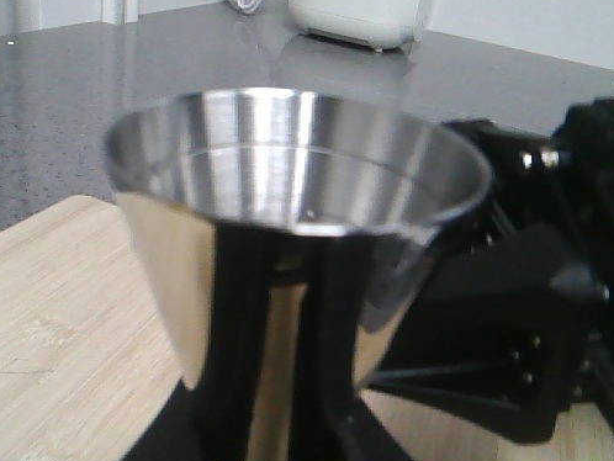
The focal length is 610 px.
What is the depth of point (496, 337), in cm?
14.9
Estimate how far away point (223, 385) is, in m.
0.074
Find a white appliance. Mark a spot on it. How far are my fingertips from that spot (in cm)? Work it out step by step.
Where the fingertips would meet: pixel (263, 409), depth: about 11.6 cm
White appliance: pixel (368, 5), depth: about 87.1 cm
Forward = object depth - fingertip depth = 87.1 - 11.6 = 75.5 cm
Right of the fingertips: about 14.6 cm
Down from the fingertips: about -36.2 cm
Distance = sqrt(forward^2 + right^2 + down^2) = sqrt(75.5^2 + 14.6^2 + (-36.2)^2) = 85.0 cm
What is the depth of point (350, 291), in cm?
6.4
